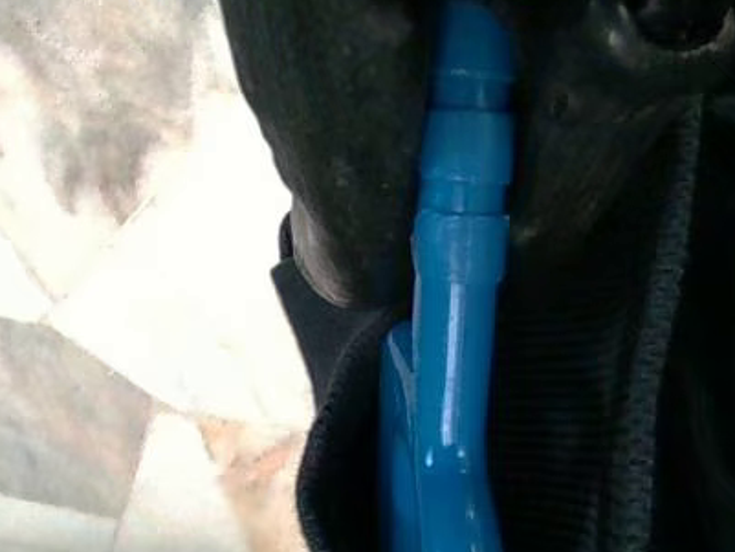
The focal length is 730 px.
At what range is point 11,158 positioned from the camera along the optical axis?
2.536 ft

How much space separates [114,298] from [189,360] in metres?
0.111

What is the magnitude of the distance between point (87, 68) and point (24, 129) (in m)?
0.093

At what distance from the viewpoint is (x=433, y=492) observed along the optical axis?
6.6 cm

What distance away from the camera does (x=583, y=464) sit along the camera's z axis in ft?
0.229

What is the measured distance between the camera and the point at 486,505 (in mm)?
66

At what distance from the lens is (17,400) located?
90.7 centimetres

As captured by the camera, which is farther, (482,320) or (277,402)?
(277,402)

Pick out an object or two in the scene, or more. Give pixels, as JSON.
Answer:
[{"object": "black fabric garment", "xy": [697, 437]}, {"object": "bright blue plastic hanger", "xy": [459, 492]}]

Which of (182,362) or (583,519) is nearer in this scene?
(583,519)

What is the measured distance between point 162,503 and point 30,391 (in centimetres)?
22.3

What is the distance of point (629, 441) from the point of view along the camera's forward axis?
6.6 centimetres

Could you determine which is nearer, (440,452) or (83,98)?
(440,452)

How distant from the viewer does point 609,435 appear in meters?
0.068

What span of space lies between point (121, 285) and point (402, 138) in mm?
820

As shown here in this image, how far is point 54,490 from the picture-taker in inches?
38.01

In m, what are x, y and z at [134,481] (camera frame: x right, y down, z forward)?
(-0.306, 0.271, 0.959)

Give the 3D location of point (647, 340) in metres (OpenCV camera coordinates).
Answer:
(0.026, 0.006, 0.066)
